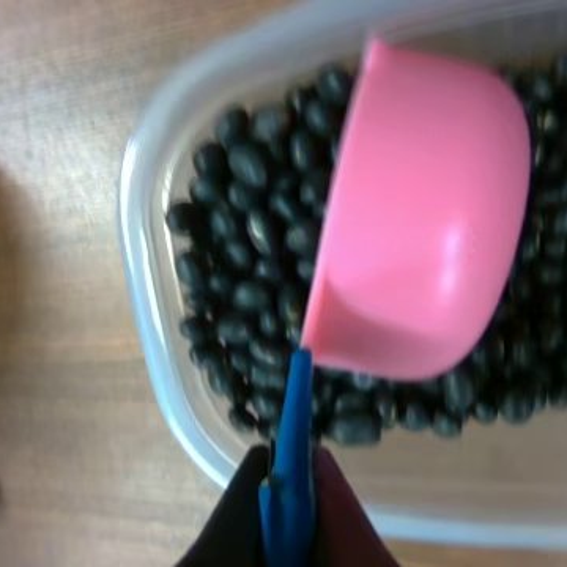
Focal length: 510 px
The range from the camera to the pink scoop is four inches.
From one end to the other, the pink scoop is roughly three inches.
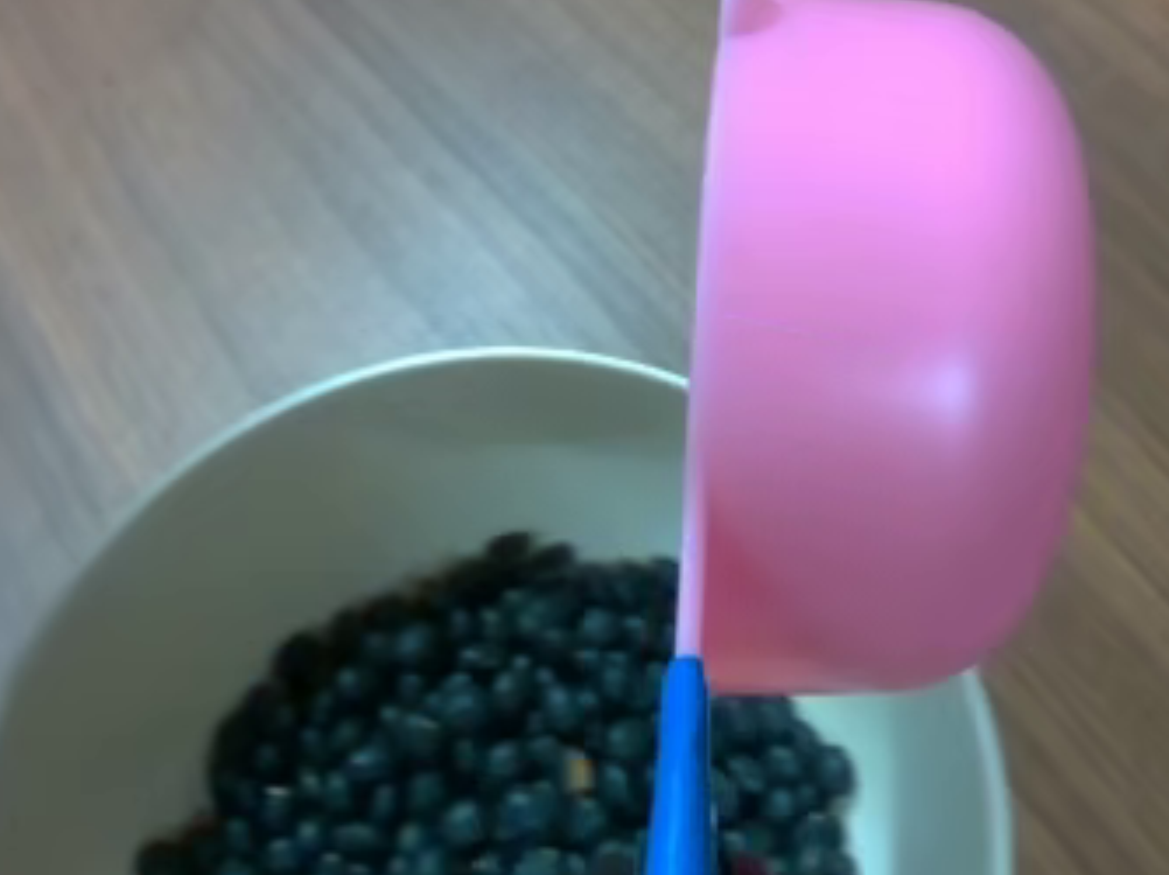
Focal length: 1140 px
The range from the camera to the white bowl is nine inches.
